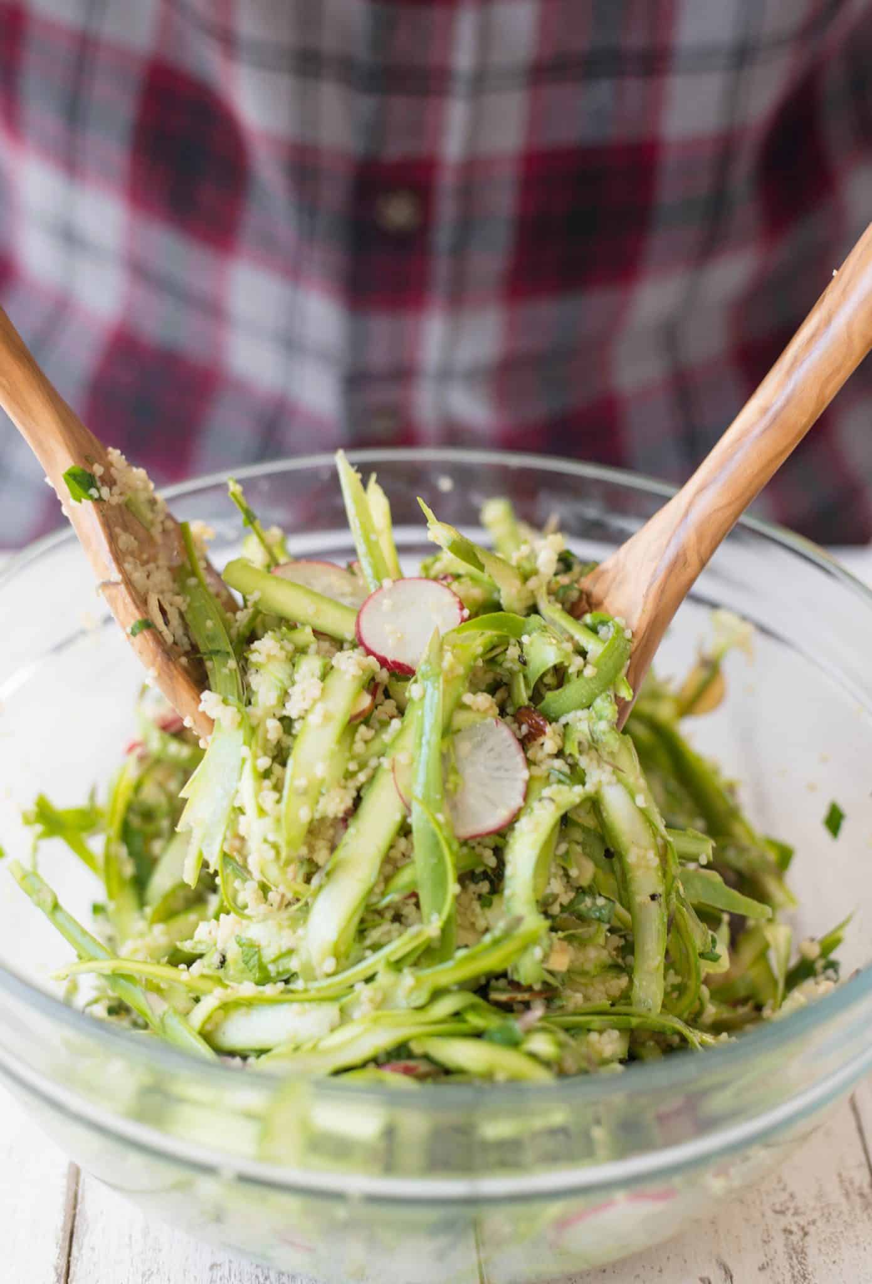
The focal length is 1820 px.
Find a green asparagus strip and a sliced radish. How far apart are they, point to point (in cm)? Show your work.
Green asparagus strip: at (432, 807), depth: about 46.5 cm
Sliced radish: at (479, 780), depth: about 48.1 cm
Offset in the image plane: about 1.4 cm
Depth offset = 48.1 - 46.5 = 1.6 cm
Distance = sqrt(offset in the image plane^2 + depth offset^2) = sqrt(1.4^2 + 1.6^2) = 2.1 cm
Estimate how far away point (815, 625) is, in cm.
61.4
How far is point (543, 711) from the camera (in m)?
0.503
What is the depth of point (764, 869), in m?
0.599
